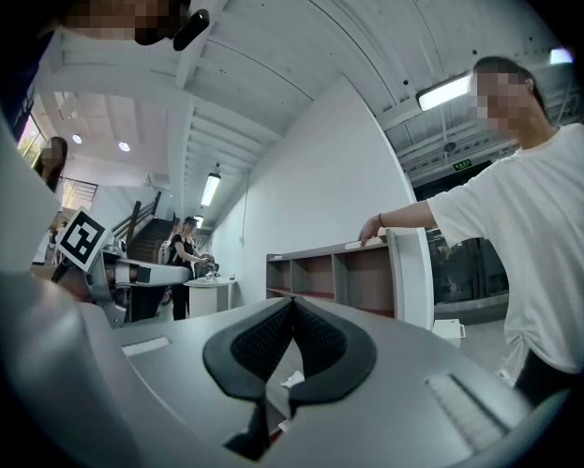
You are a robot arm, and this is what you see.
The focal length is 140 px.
* **depth to the spot at pixel column 248, row 105:** 1.2 m
* **the spot at pixel column 205, row 172 distance from viewpoint:** 2.3 m
* **closer to camera (the spot at pixel column 417, row 162 vs the spot at pixel column 352, row 303):** The spot at pixel column 352, row 303
* **distance from camera to the spot at pixel column 321, row 108:** 1.0 m
* **which farther the spot at pixel column 376, row 204 or the spot at pixel column 180, row 303:** The spot at pixel column 180, row 303
* **distance from the spot at pixel column 248, row 105 to the spot at pixel column 180, row 303:** 2.3 m
